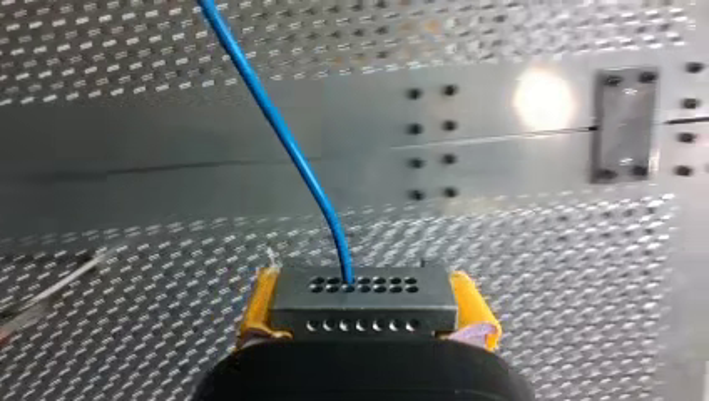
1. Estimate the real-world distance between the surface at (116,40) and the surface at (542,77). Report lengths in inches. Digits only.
14
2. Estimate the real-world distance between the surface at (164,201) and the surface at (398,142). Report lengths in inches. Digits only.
9
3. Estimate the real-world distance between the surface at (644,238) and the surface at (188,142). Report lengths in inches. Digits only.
17
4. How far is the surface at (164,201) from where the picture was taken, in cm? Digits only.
46
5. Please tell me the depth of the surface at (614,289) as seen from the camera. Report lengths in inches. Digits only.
19
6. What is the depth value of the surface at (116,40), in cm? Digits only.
43
